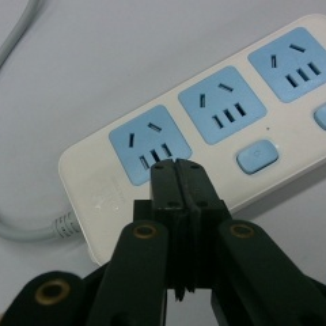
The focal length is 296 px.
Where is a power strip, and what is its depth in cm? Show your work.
Location: (243, 122)
Edge pixels: (193, 76), (259, 196)
Size in the image = √((259 - 193)² + (196 - 76)²) = 137 px
Real size ≈ 7.2 cm
Depth = focal length · real size / size in the image = 296 · 7.2 / 137 = 15.6 cm
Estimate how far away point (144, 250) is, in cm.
6.5
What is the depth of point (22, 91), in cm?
21.8
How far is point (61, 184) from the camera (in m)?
0.19
